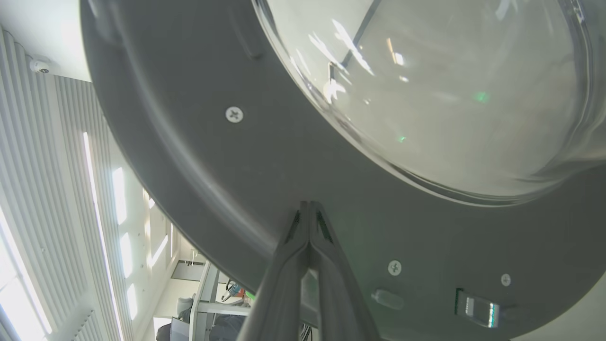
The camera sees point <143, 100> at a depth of 8.3 centimeters.
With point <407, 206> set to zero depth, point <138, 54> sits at -2.4 centimeters.
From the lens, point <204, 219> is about 8.3 centimeters away.
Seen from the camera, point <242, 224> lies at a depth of 8.7 centimeters.
